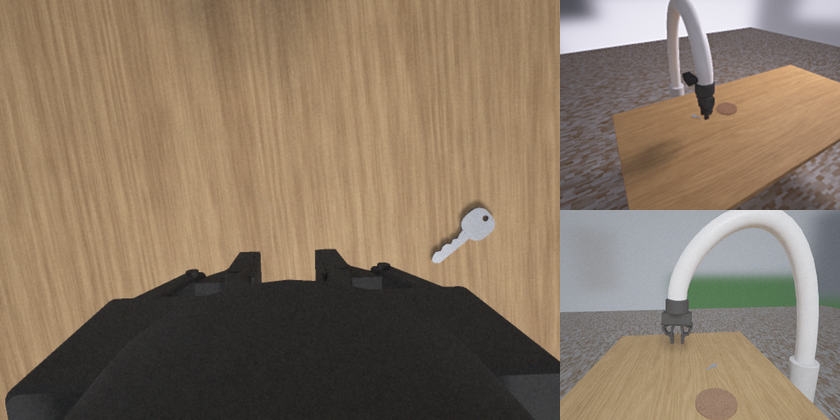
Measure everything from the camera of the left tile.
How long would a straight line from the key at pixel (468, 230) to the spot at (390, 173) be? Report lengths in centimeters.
Around 6.5 cm.

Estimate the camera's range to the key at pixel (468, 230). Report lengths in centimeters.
That's 24.3 cm.

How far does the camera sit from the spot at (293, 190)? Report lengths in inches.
I'd estimate 9.8 in.

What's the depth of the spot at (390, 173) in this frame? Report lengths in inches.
Maybe 9.6 in.

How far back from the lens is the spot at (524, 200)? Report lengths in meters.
Estimated at 0.242 m.

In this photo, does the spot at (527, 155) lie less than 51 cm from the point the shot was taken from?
Yes.

